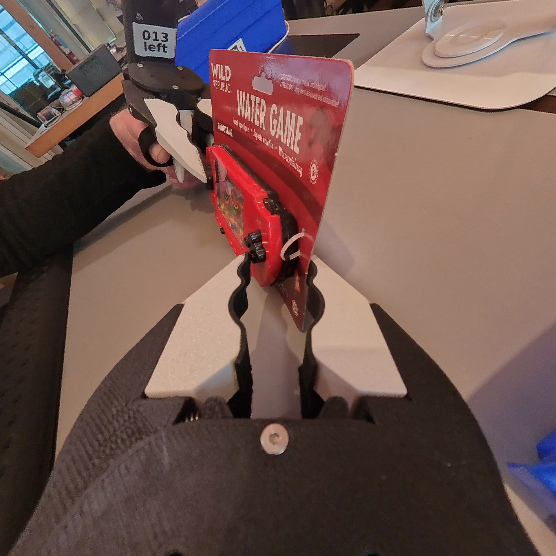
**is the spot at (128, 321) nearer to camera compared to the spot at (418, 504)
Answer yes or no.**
no

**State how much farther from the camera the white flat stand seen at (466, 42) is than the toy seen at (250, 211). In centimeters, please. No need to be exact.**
11

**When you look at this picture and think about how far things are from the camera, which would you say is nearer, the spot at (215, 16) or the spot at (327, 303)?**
spot at (327, 303)

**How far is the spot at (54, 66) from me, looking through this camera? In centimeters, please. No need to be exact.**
386

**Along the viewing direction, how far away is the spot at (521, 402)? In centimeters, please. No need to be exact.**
11

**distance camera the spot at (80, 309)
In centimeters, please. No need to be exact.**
31

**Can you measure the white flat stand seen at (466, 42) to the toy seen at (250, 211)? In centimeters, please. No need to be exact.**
32

